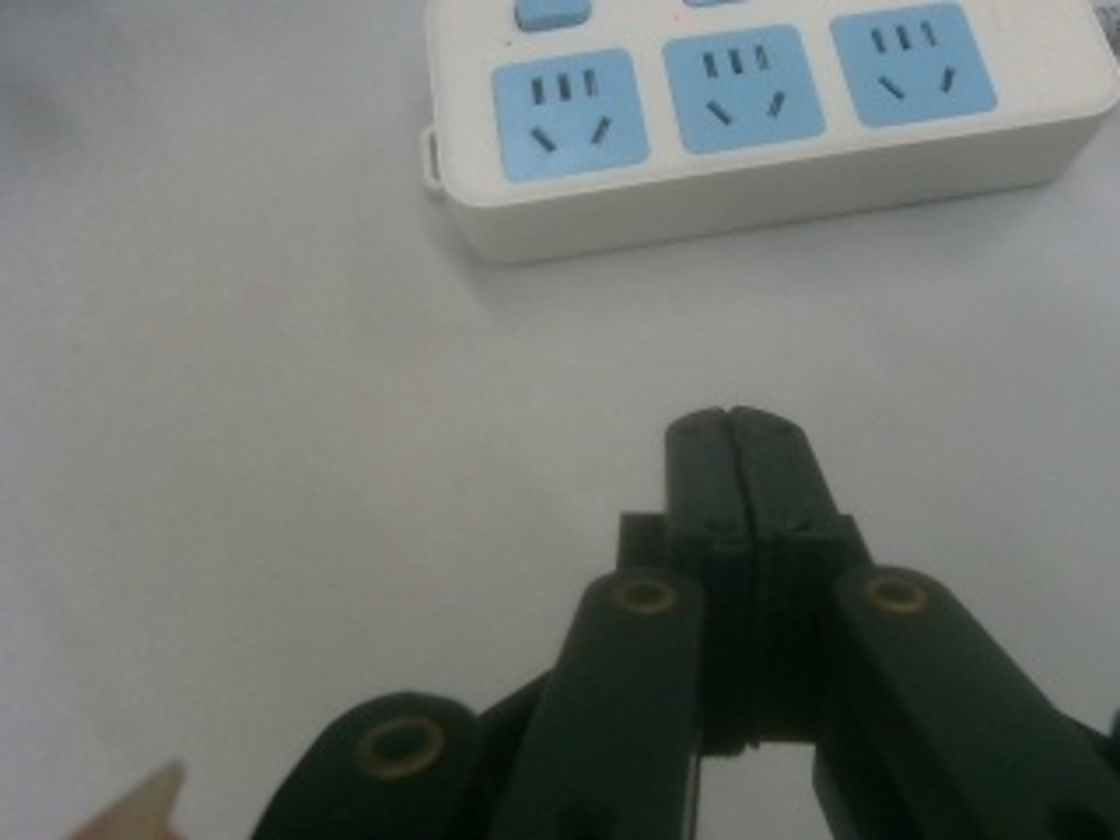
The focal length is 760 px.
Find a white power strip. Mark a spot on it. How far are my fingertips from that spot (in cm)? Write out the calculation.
Where the fingertips would meet: at (720, 464), depth ≈ 11.2 cm
White power strip: at (649, 120), depth ≈ 18.1 cm
Forward = object depth - fingertip depth = 18.1 - 11.2 = 6.9 cm
Right of the fingertips ≈ -1.1 cm
Down from the fingertips ≈ -7.8 cm
Distance = √(forward² + right² + down²) = √(6.9² + (-1.1)² + (-7.8)²) = 10.5 cm
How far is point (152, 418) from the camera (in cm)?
19.0
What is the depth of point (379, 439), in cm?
18.9
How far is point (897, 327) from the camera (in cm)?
19.8
